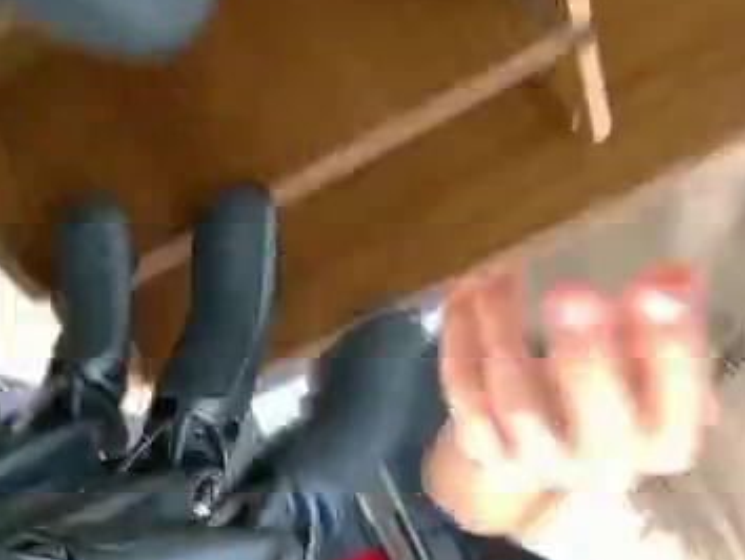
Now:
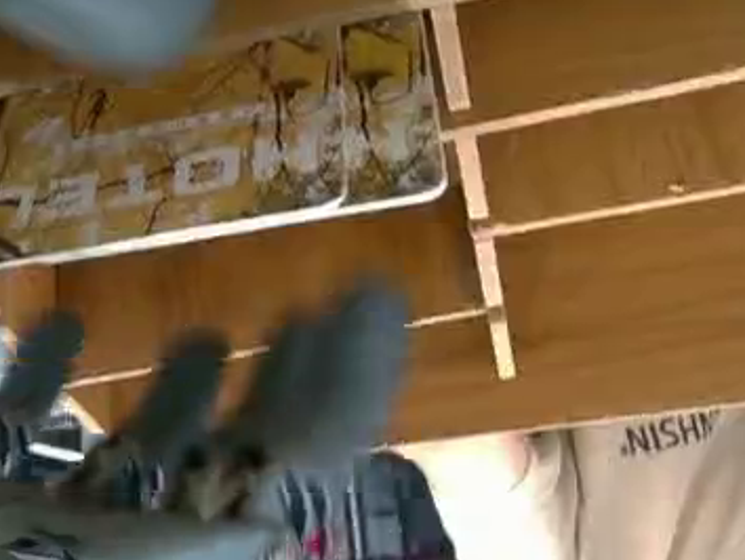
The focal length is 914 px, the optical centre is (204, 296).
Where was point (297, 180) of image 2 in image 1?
moved
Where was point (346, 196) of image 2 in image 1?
moved
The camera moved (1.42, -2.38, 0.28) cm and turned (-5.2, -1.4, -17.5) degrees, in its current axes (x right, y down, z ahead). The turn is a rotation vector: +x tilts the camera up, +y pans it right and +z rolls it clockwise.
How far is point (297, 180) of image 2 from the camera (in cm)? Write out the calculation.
Match in image 1: it moved, so can't triangulate
Depth ≈ 11.1 cm
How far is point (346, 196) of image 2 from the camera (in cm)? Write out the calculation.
Match in image 1: it moved, so can't triangulate
Depth ≈ 10.7 cm
